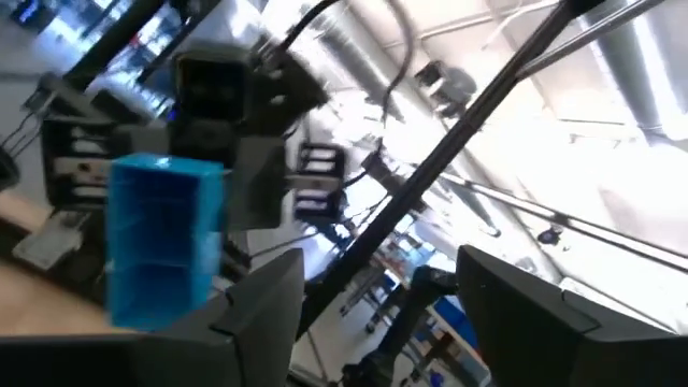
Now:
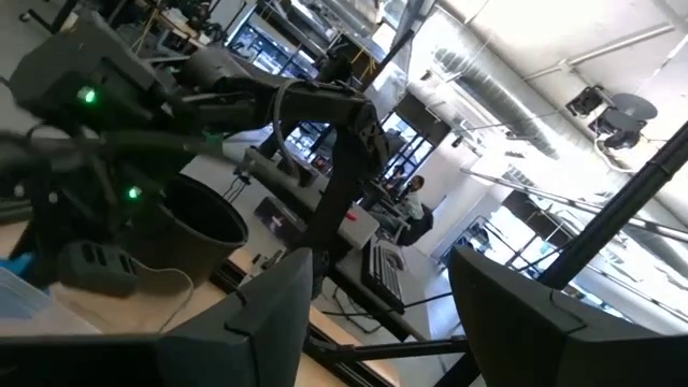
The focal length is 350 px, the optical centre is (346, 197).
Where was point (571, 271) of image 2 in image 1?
[398, 215]
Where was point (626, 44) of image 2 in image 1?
[460, 27]
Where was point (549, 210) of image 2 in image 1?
[397, 171]
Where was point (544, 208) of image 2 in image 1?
[393, 169]
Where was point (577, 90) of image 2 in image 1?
[423, 63]
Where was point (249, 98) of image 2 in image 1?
moved
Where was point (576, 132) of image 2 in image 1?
[421, 102]
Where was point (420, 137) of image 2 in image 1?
hidden
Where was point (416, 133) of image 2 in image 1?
hidden
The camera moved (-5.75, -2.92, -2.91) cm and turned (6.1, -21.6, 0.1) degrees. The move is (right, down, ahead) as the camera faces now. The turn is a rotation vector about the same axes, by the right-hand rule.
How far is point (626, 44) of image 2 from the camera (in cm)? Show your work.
Match in image 1: (460, 27)
Lens distortion: small
With the camera's turn undone = (460, 27) rotated by (-6.1, 21.6, -0.1) degrees = (624, 39)
Shift in y = 39 - 44 = -5 px, too small to triangulate
Depth by eye ≈ 274.8 cm
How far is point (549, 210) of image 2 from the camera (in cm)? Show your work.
Match in image 1: (397, 171)
Lens distortion: small
With the camera's turn undone = (397, 171) rotated by (-6.1, 21.6, -0.1) degrees = (547, 208)
Shift in x = 547 - 549 = -2 px, too small to triangulate
Depth by eye ≈ 463.3 cm
